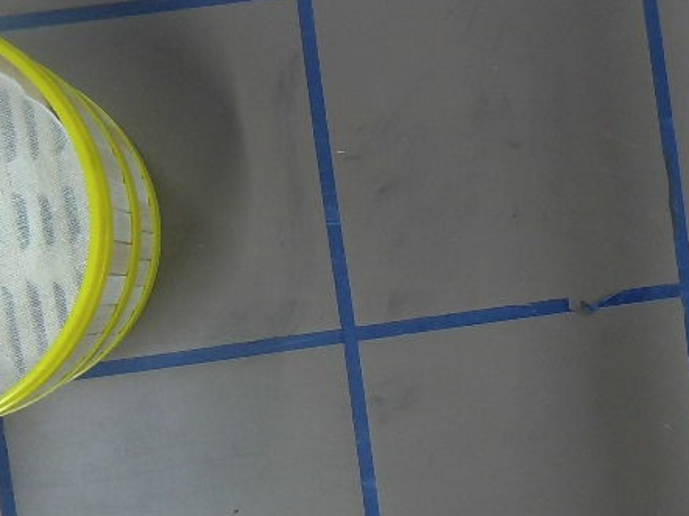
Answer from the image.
(1) Tell me how far into the scene point (315, 2) sits, measured from the camera.
A. 76.4 centimeters B. 117.0 centimeters C. 49.8 centimeters D. 179.4 centimeters
Solution: C. 49.8 centimeters
(2) Determine the distance from point (558, 11) to point (270, 134).
A. 7.1 centimeters B. 21.5 centimeters C. 12.3 centimeters D. 4.1 centimeters
Solution: B. 21.5 centimeters
(3) If you stretched a string from point (286, 412) straight to point (332, 471), how long would it be?
A. 3.0 centimeters B. 1.7 centimeters C. 5.2 centimeters
Solution: C. 5.2 centimeters
(4) How far is point (286, 412) from me, looking through this camera?
A. 49.4 centimeters B. 70.1 centimeters
Solution: A. 49.4 centimeters
(5) what is distance between point (315, 2) and point (239, 376)
A. 26.0 centimeters B. 49.4 centimeters
Solution: A. 26.0 centimeters
(6) Point (558, 11): more than 100 centimeters from the lens or not?
A. No B. Yes
Solution: A. No
(7) I want to know how far point (424, 298) is from the camera.
A. 22.6 centimeters B. 49.4 centimeters
Solution: B. 49.4 centimeters
(8) Would you say point (239, 376) sits under 40 centimeters away from the camera?
A. Yes B. No
Solution: B. No
